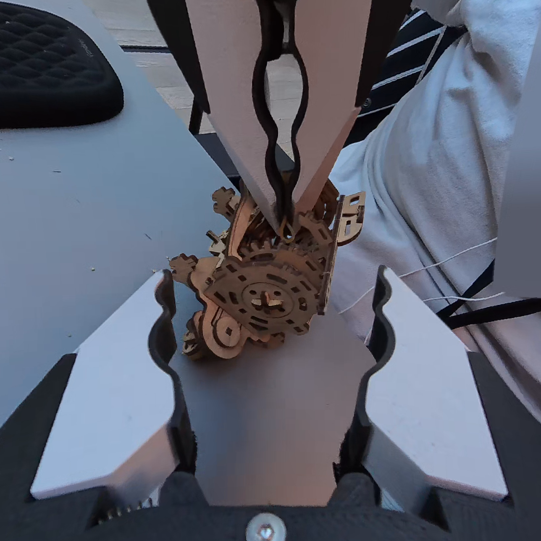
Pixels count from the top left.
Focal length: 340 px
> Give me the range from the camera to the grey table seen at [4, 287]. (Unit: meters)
I'd say 0.167 m.
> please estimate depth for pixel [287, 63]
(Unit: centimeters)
232.5 cm or so.
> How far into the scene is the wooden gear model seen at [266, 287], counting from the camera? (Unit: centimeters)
Depth: 14.4 cm.
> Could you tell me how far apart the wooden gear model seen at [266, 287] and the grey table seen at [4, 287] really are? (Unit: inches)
I get 5.1 in.
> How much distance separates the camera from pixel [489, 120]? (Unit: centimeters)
23.5 cm.
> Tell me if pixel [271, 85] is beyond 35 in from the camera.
yep
